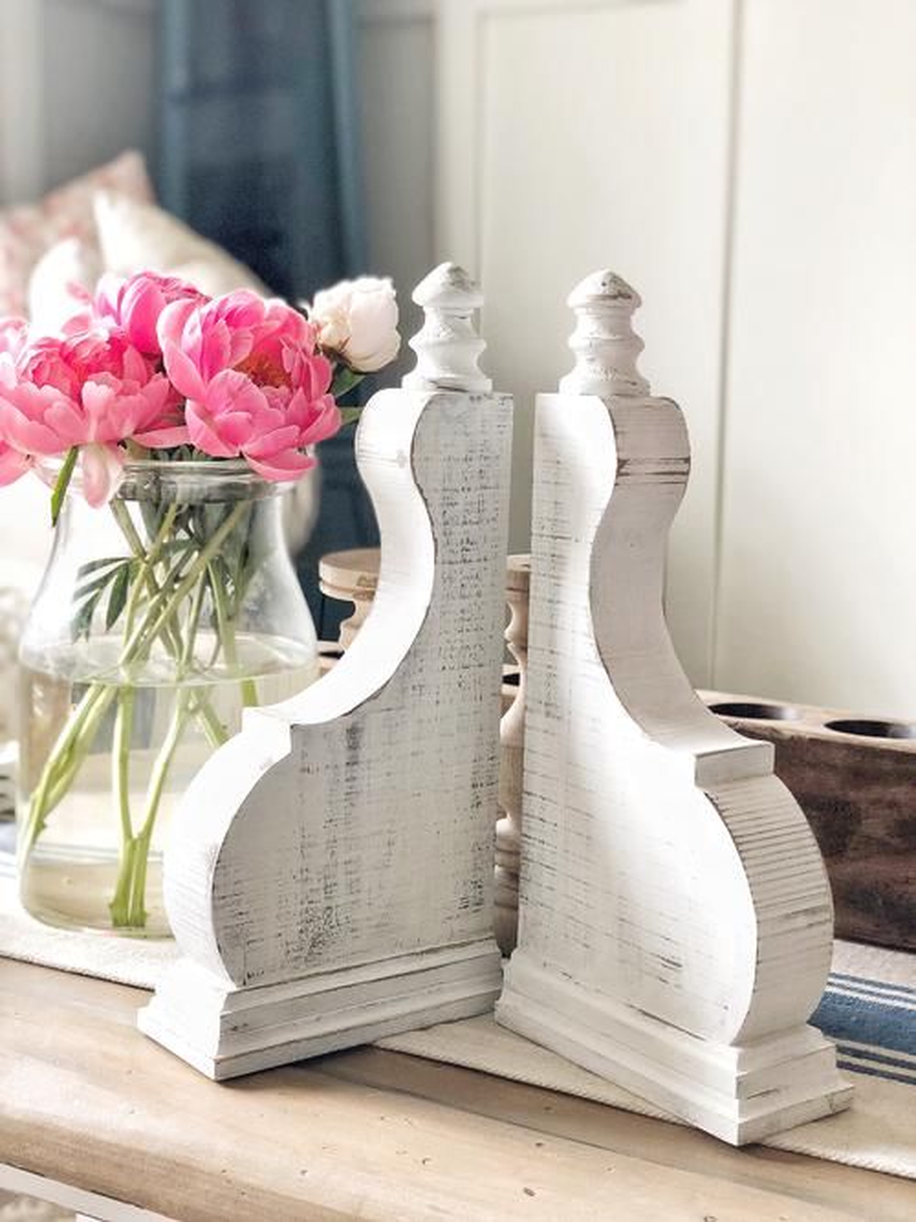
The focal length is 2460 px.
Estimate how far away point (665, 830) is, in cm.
94.7
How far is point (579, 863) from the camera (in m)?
0.989
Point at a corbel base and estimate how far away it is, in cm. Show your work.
Pixel: (317, 1008)
Edges: (145, 1034), (501, 979)
Apparent size = sqrt((501 - 145)^2 + (1034 - 979)^2) = 360 px
True size: about 14.5 cm
Distance from the camera = focal length * true size / apparent size = 2460 * 14.5 / 360 = 99.1 cm
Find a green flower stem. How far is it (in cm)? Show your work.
Pixel: (127, 664)
Edges: (112, 924), (240, 502)
Apparent size = sqrt((240 - 112)^2 + (924 - 502)^2) = 441 px
True size: about 19.9 cm
Distance from the camera = focal length * true size / apparent size = 2460 * 19.9 / 441 = 111.0 cm
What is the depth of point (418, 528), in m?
1.011
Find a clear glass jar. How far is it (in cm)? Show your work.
Pixel: (147, 676)
Edges: (59, 922), (220, 464)
Apparent size = sqrt((220 - 59)^2 + (922 - 464)^2) = 485 px
True size: about 22.1 cm
Distance from the camera = focal length * true size / apparent size = 2460 * 22.1 / 485 = 112.1 cm
